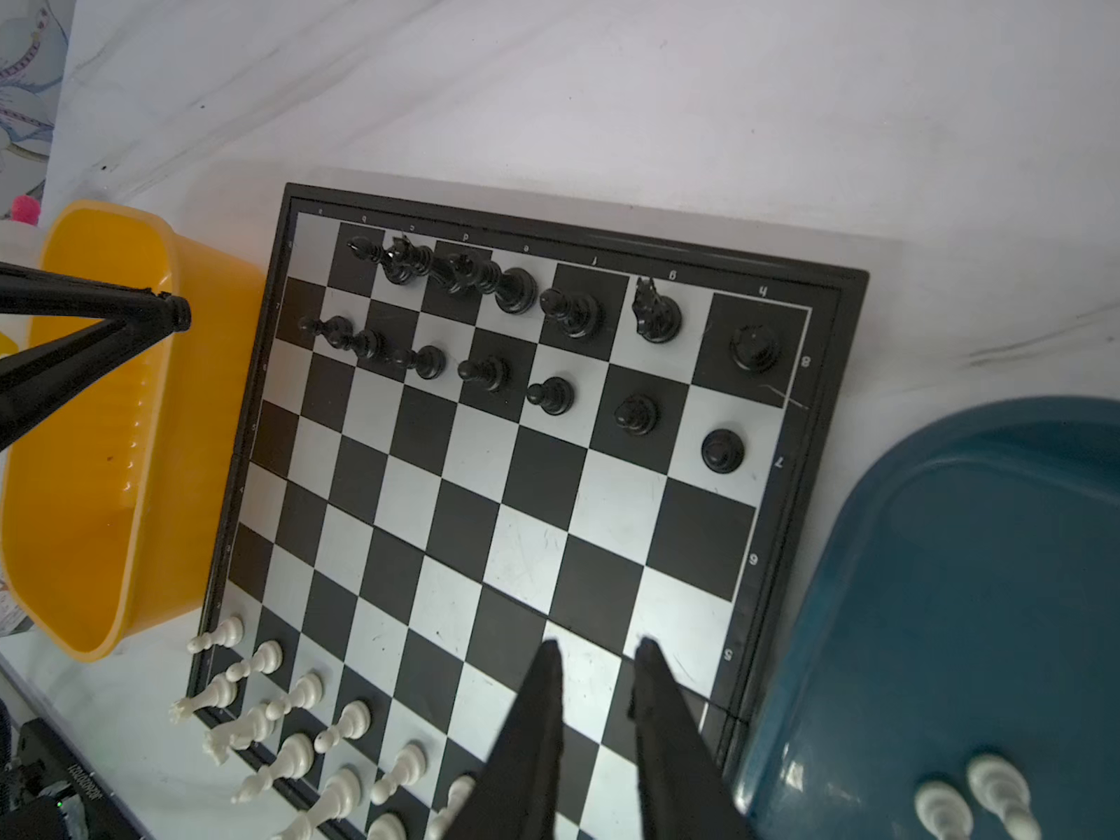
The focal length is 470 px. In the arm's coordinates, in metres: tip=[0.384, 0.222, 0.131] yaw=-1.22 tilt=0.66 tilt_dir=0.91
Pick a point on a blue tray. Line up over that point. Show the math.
Blue tray: at (1042, 610)
Spot straight below the gripper: (683, 553)
Error right in the image ≈ 0.116 m
Error up in the image ≈ -0.012 m
Image right, in the arm's axes = (cos(yaw), sin(yaw)) = (cos(-1.22), sin(-1.22)) = (0.344, -0.939)
Image up, in the arm's axes = (-sin(yaw), cos(yaw)) = (0.939, 0.344)
Move = error right * image right + error up * image up = 0.116 * (0.344, -0.939) + (-0.012) * (0.939, 0.344) = (0.029, -0.113) m
Goal = tip + move = (0.384, 0.222) + (0.029, -0.113) = (0.413, 0.109) m
Distance to move = sqrt(0.029^2 + (-0.113)^2) = 0.117 m
Lined up to begin with (within 0.02 m)? 0.117 >= 0.02, so no
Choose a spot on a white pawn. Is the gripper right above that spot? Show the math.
White pawn: at (408, 768)
Spot straight below the gripper: (683, 553)
Error right in the image ≈ -0.131 m
Error up in the image ≈ -0.103 m
Image right, in the arm's axes = (cos(yaw), sin(yaw)) = (cos(-1.22), sin(-1.22)) = (0.344, -0.939)
Image up, in the arm's axes = (-sin(yaw), cos(yaw)) = (0.939, 0.344)
Move = error right * image right + error up * image up = -0.131 * (0.344, -0.939) + (-0.103) * (0.939, 0.344) = (-0.142, 0.088) m
Goal = tip + move = (0.384, 0.222) + (-0.142, 0.088) = (0.242, 0.310) m
Distance to move = sqrt((-0.142)^2 + 0.088^2) = 0.167 m
Lined up (within 0.02 m)? 0.167 >= 0.02, so no
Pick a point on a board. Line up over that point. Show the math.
Board: at (440, 526)
Spot straight below the gripper: (683, 553)
Error right in the image ≈ -0.120 m
Error up in the image ≈ 0.002 m
Image right, in the arm's axes = (cos(yaw), sin(yaw)) = (cos(-1.22), sin(-1.22)) = (0.344, -0.939)
Image up, in the arm's axes = (-sin(yaw), cos(yaw)) = (0.939, 0.344)
Move = error right * image right + error up * image up = -0.120 * (0.344, -0.939) + 0.002 * (0.939, 0.344) = (-0.039, 0.113) m
Goal = tip + move = (0.384, 0.222) + (-0.039, 0.113) = (0.345, 0.335) m
Distance to move = sqrt((-0.039)^2 + 0.113^2) = 0.120 m
Lined up to begin with (within 0.02 m)? 0.120 >= 0.02, so no
